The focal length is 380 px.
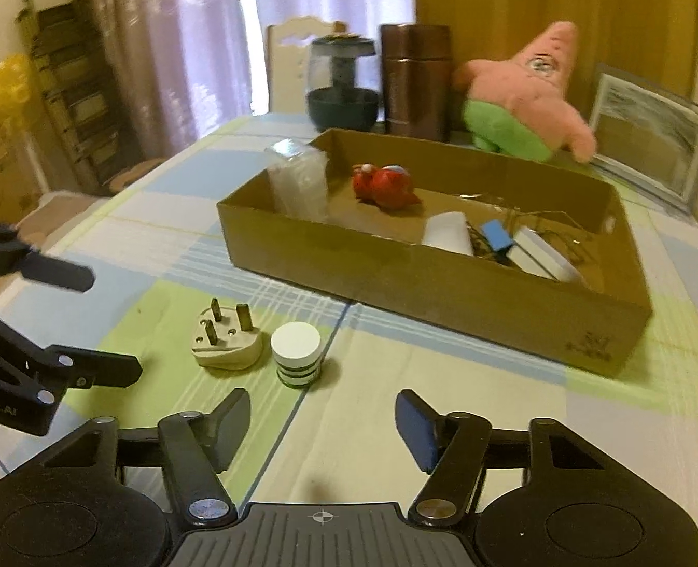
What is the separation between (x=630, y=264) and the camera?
24.5 cm

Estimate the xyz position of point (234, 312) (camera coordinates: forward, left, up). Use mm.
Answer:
(266, 81, -20)

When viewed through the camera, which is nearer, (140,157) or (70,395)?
(70,395)

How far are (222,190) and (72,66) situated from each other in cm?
193.0

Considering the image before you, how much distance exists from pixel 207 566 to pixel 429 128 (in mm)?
587

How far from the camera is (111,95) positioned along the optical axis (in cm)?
171.9

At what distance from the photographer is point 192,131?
1.746 m

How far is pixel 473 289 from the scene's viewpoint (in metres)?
0.239

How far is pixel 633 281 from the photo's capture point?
9.09 inches

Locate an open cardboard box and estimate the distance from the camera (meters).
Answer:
(426, 288), 0.255 meters

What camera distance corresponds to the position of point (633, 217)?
404 millimetres

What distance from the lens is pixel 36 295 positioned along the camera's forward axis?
0.306 m

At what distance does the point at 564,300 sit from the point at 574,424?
3.07 inches

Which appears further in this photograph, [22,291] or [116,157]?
[116,157]

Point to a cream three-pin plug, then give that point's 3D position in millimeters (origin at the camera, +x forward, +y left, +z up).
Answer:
(225,342), at (244, 81, -39)

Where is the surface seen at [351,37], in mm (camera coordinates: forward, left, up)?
(514, -11, 381)

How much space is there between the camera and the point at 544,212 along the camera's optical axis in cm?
38.3

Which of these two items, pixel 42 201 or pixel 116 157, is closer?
pixel 42 201

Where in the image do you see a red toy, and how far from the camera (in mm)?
(382, 184), 375 mm

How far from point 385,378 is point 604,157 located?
0.523 m
